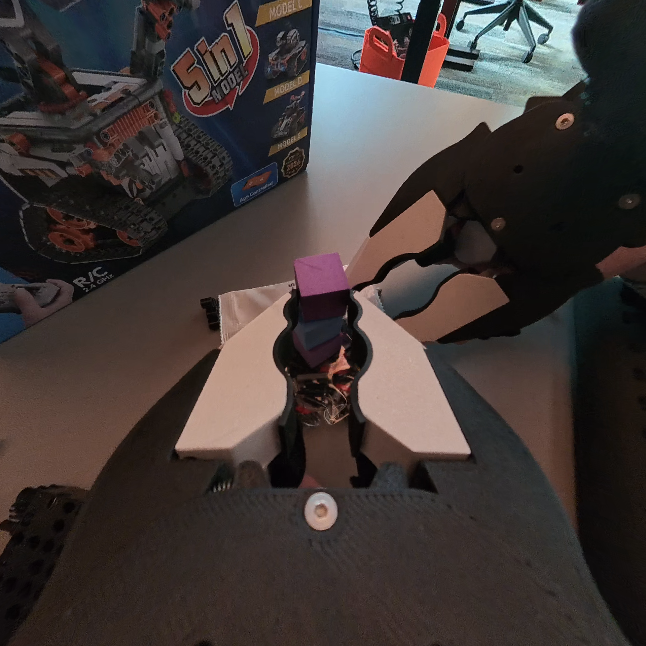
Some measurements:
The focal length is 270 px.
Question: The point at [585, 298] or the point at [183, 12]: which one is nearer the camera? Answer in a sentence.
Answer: Between the point at [585, 298] and the point at [183, 12], the one that comes first in depth is the point at [183, 12].

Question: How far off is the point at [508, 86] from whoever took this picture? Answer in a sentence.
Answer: From the lens, the point at [508, 86] is about 180.6 cm away.

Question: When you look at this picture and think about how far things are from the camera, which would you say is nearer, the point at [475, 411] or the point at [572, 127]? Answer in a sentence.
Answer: Comparing the point at [475, 411] and the point at [572, 127], the smaller distance from the camera belongs to the point at [475, 411].

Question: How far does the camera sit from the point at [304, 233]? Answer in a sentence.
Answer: Along the camera's viewing axis, the point at [304, 233] is 25.7 cm out.

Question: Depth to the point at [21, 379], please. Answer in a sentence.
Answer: From the lens, the point at [21, 379] is about 19.0 cm away.

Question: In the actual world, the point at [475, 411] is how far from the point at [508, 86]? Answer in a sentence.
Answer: The straight-line distance between the point at [475, 411] and the point at [508, 86] is 264.2 cm.

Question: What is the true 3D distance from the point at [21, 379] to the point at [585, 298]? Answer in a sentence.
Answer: distance from the point at [21, 379] to the point at [585, 298] is roughly 43.0 cm

